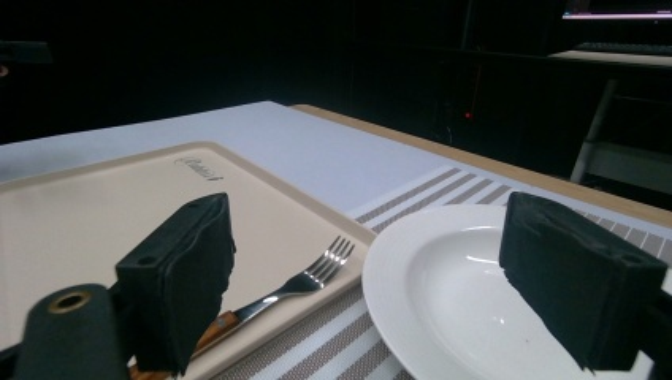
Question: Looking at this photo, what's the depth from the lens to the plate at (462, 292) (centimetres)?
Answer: 25.2

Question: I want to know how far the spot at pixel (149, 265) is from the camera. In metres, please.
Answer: 0.060

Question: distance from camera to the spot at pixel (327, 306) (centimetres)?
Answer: 25.0

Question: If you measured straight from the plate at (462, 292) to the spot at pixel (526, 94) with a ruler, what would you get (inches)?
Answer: 69.8

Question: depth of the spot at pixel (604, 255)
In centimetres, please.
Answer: 6.4

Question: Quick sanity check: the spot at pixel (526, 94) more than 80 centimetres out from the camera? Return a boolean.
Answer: True

